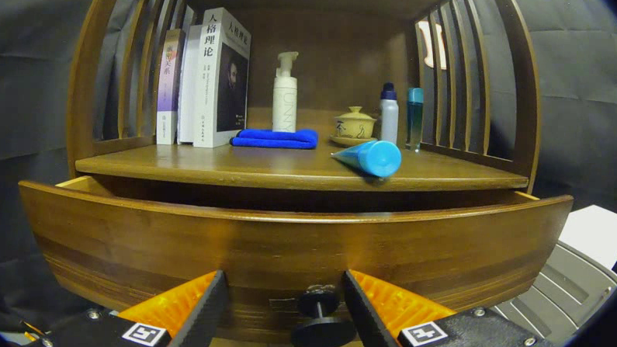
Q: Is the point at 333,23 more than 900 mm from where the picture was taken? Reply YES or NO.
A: NO
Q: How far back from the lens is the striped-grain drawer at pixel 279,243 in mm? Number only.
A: 131
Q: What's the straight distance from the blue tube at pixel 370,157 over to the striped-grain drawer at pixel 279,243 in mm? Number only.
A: 112
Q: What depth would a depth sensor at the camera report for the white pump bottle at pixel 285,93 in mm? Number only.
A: 443
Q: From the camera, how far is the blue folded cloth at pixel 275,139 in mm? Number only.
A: 395
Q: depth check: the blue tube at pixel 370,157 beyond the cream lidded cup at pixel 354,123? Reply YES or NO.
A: NO
